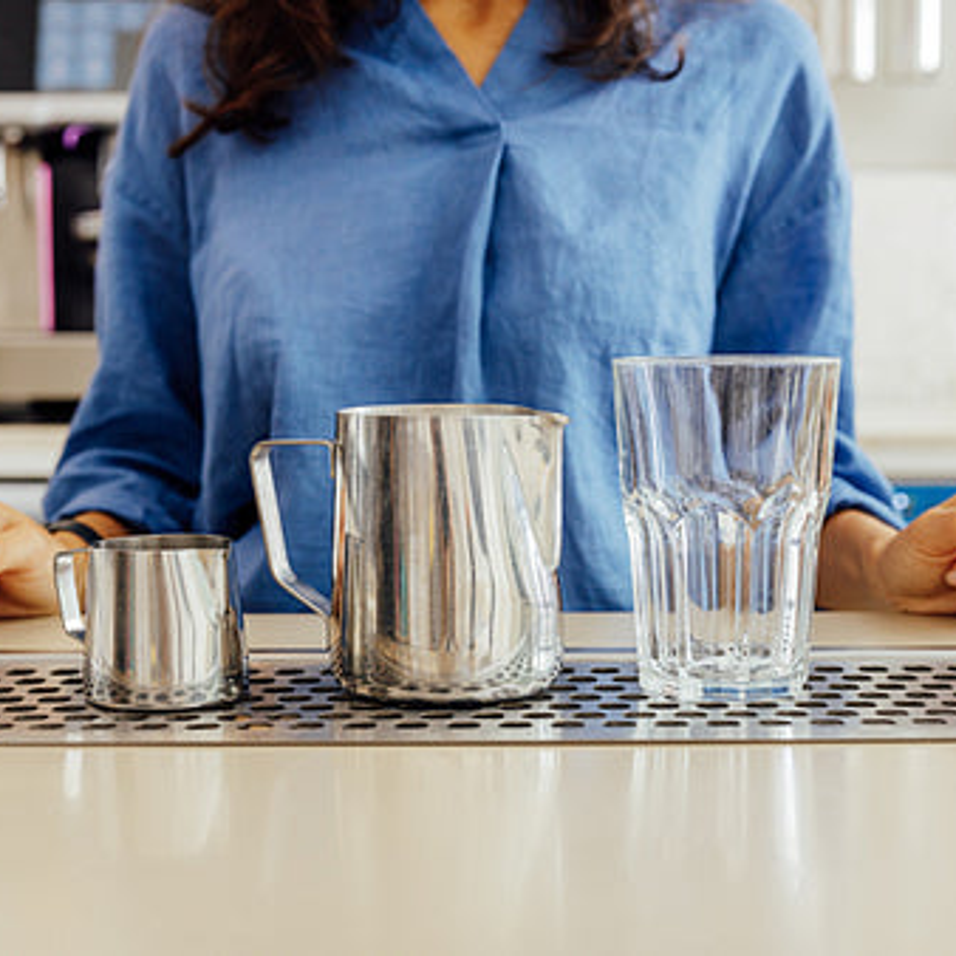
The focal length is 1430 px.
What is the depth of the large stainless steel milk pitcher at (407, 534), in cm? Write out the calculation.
Edge pixels: (264, 552), (562, 552)
Real size ≈ 12.4 cm
Apparent size = 562 - 264 = 298 px
Depth = focal length * real size / apparent size = 1430 * 12.4 / 298 = 59.5 cm
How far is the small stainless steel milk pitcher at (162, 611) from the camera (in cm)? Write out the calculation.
Edge pixels: (60, 619), (243, 619)
Real size ≈ 7.9 cm
Apparent size = 243 - 60 = 183 px
Depth = focal length * real size / apparent size = 1430 * 7.9 / 183 = 61.7 cm
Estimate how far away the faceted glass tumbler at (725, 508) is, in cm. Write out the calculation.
Edge pixels: (725, 355), (725, 700)
Real size ≈ 15.1 cm
Apparent size = 700 - 355 = 345 px
Depth = focal length * real size / apparent size = 1430 * 15.1 / 345 = 62.6 cm
